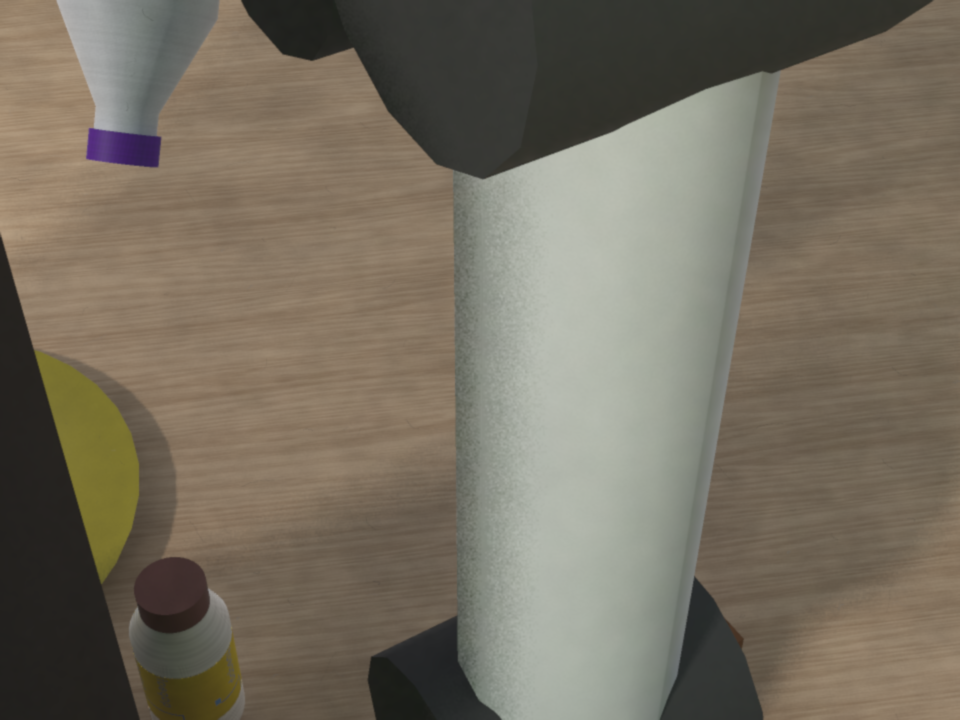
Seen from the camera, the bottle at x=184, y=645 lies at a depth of sixty-five centimetres.
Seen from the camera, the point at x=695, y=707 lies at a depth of fifty-two centimetres.
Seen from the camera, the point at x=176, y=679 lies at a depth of sixty-six centimetres.
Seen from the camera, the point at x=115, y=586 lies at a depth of seventy-six centimetres.
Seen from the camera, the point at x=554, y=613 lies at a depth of forty-five centimetres.
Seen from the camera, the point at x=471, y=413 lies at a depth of forty-one centimetres.
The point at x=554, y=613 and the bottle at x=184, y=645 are twenty-five centimetres apart.
